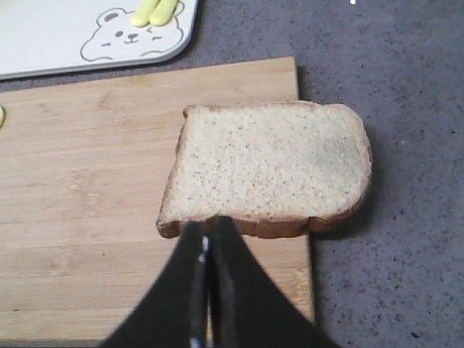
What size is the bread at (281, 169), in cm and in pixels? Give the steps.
True size ≈ 13.4 cm
Endpoints: (172, 169), (370, 169)
Apparent size = 370 - 172 = 198 px
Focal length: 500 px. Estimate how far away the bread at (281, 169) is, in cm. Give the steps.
Distance from the camera = focal length × true size / apparent size = 500 × 13.4 / 198 = 33.8 cm
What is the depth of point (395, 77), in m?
0.413
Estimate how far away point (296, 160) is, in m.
0.336
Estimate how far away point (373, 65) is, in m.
0.428
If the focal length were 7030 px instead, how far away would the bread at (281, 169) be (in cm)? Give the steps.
Distance from the camera = focal length × true size / apparent size = 7030 × 13.4 / 198 = 475.8 cm
